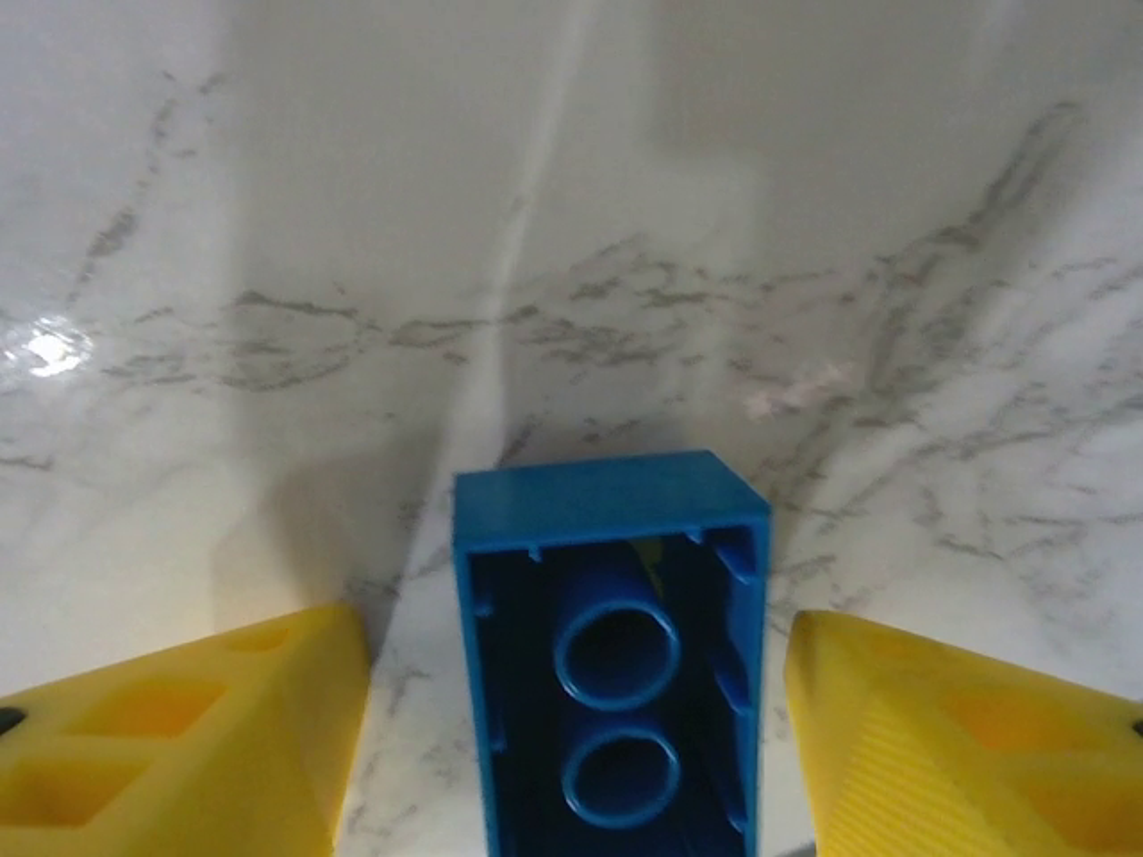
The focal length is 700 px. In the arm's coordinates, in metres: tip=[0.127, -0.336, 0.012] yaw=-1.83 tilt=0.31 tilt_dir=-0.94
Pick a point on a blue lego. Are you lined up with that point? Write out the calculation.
Blue lego: pixel (608, 661)
Where the gripper would land: (576, 643)
Gap right in the image ≈ 0.001 m
Gap up in the image ≈ 0.008 m, after correcting for the viewing angle (in raw pixels, the point is below the landing spot)
Image right, in the arm's axes = (cos(yaw), sin(yaw)) = (cos(-1.83), sin(-1.83)) = (-0.256, -0.967)
Image up, in the arm's axes = (-sin(yaw), cos(yaw)) = (0.967, -0.256)
Move = gap right × image right + gap up × image up = 0.001 × (-0.256, -0.967) + 0.008 × (0.967, -0.256) = (0.007, -0.003) m
Target = tip + move = (0.127, -0.336) + (0.007, -0.003) = (0.134, -0.339) m
Length of the move = √(0.007² + (-0.003)²) = 0.008 m
Lined up (within 0.02 m)? 0.008 < 0.02, so yes
